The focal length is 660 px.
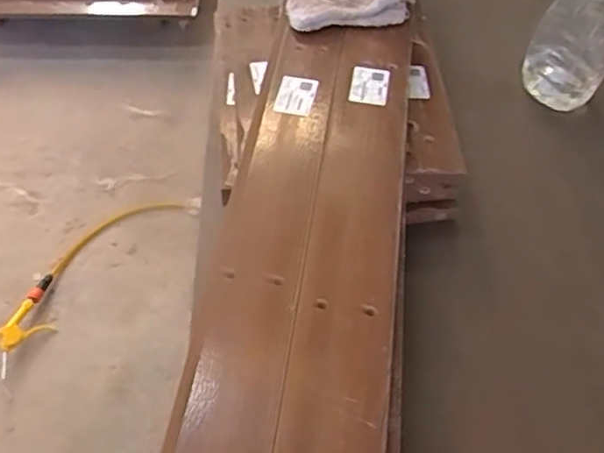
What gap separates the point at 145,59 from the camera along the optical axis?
1846 millimetres

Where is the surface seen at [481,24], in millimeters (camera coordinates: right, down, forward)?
(294, -331, 1095)

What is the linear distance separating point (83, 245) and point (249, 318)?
3.333 feet

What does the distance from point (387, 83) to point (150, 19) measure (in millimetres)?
1344

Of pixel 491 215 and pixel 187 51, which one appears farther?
pixel 187 51

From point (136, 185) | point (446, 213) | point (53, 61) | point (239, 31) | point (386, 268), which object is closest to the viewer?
point (386, 268)

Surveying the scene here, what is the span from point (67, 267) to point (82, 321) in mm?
143

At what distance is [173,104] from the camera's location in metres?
1.725

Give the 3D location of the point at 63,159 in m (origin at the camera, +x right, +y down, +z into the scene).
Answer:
(-0.596, -0.169, 1.628)

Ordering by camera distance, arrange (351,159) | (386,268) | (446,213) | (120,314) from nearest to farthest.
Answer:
1. (386,268)
2. (351,159)
3. (446,213)
4. (120,314)

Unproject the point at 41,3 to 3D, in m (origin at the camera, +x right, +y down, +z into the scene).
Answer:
(-0.693, -0.595, 1.739)

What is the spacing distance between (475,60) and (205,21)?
104.0 centimetres

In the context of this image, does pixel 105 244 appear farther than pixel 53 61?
No

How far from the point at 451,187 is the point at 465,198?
2.06 inches

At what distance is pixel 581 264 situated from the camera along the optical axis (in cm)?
69.3

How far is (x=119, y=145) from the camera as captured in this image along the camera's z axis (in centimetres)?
165.7

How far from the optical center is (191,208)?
156.5cm

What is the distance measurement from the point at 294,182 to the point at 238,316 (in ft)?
0.561

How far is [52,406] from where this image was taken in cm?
123.1

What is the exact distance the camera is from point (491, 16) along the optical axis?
1.093 metres

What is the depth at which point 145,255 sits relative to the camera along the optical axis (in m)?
1.465

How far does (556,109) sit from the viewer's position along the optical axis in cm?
90.2

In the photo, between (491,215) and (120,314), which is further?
(120,314)
